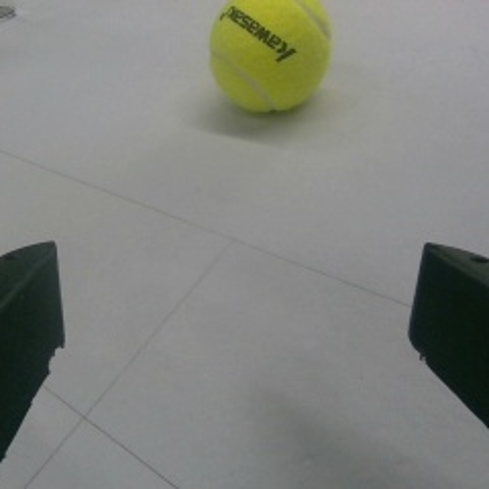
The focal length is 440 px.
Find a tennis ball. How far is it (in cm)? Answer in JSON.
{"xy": [272, 33], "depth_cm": 21.5}
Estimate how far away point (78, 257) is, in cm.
19.8
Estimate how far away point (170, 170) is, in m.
0.23
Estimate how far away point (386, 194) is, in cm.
19.8
